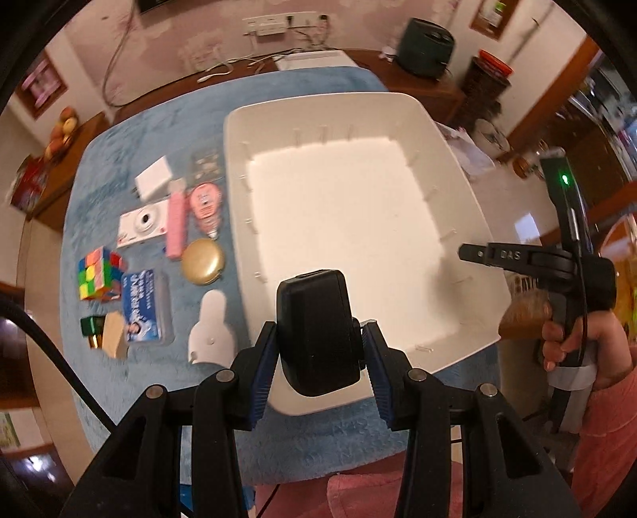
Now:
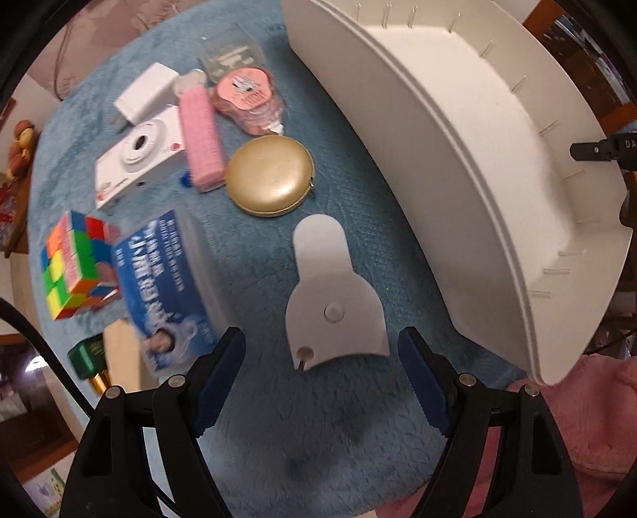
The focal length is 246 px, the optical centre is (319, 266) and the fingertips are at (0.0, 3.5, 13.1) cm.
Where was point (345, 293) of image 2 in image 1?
[216, 332]
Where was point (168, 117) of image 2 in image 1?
[162, 206]
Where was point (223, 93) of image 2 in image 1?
[192, 201]
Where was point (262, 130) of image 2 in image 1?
[206, 233]
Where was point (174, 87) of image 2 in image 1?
[169, 184]
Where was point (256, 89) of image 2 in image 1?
[209, 204]
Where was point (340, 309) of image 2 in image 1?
[213, 339]
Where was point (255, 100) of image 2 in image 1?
[206, 212]
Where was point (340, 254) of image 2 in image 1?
[219, 314]
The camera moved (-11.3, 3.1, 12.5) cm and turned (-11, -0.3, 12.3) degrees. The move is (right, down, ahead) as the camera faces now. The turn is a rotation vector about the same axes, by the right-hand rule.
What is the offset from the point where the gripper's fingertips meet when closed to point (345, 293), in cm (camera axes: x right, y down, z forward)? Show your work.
Same point in image 1: (216, 332)
Lens distortion: too large to triangulate
Estimated depth ≈ 13.9 cm
Right of the camera = (x - centre x) · depth / focal length = (345 - 319) · 13.9 / 246 = 1.5 cm
Down from the camera = (y - centre y) · depth / focal length = (293 - 266) · 13.9 / 246 = 1.5 cm
From the fingertips = (right, down, depth) - fingertips = (1.5, 1.5, 13.9) - (0.0, 3.5, 13.1) = (1.5, -2.0, 0.8) cm
Between the fingers? maybe
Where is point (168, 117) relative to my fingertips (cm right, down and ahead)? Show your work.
Same point in image 1: (162, 206)
Lens distortion: too large to triangulate
Estimated depth ≈ 13.7 cm
Right of the camera ≈ -11.8 cm
Down from the camera ≈ -11.5 cm
From the fingertips = (right, down, depth) - fingertips = (-11.8, -11.5, 13.7) - (0.0, 3.5, 13.1) = (-11.8, -15.0, 0.6) cm
Between the fingers? no
